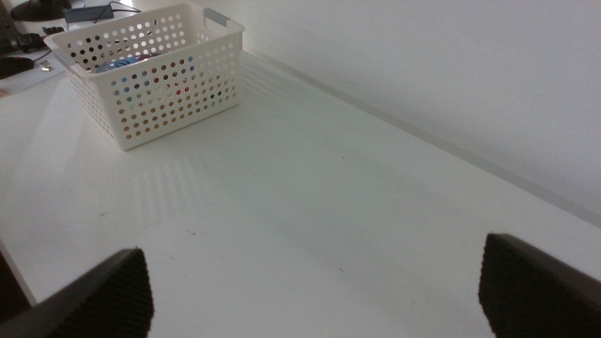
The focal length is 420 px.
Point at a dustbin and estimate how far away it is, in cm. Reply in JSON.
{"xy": [161, 89], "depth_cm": 65.4}
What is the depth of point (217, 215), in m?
0.581
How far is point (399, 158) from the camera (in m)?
0.687
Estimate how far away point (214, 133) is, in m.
0.721
